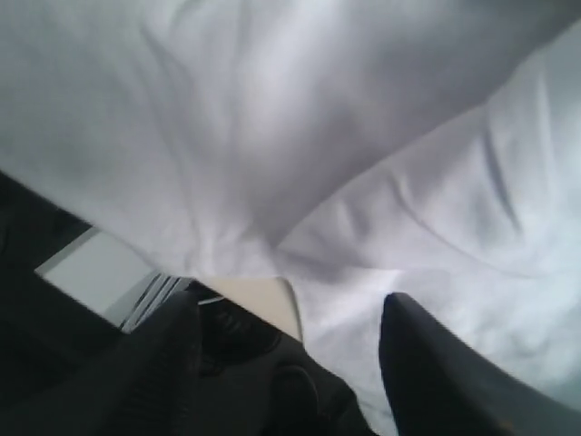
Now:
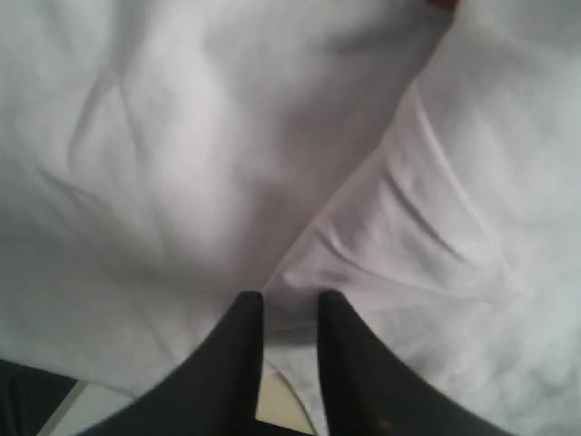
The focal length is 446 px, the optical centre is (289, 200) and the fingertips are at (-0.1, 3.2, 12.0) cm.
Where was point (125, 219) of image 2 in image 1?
[204, 98]
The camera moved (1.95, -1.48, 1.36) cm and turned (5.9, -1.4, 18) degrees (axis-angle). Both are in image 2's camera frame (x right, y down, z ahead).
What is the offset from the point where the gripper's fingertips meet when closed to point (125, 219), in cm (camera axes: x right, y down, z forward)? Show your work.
Same point in image 1: (204, 98)
Lens distortion: small
Without the rotation = (204, 98) rotated by (-5.9, 1.4, -18) degrees = (197, 174)
Parallax in x = 197 - 125 = 72 px
Pixels from centre = 197 - 289 = -92 px
Depth = (focal length * move right - pixels from centre * move ahead) / parallax = (446 * 1.95 - (-92) * 1.36) / 72 = (869.7 - (-125.12)) / 72 = 994.82 / 72 = 13.8 cm
Right of the camera = (x - centre x) * depth / focal length = (125 - 289) * 13.8 / 446 = -5.1 cm
Down from the camera = (y - centre y) * depth / focal length = (219 - 200) * 13.8 / 446 = 0.6 cm
From the fingertips = (right, down, depth) - fingertips = (-5.1, 0.6, 13.8) - (-0.1, 3.2, 12.0) = (-5.0, -2.6, 1.8) cm
Between the fingers? no
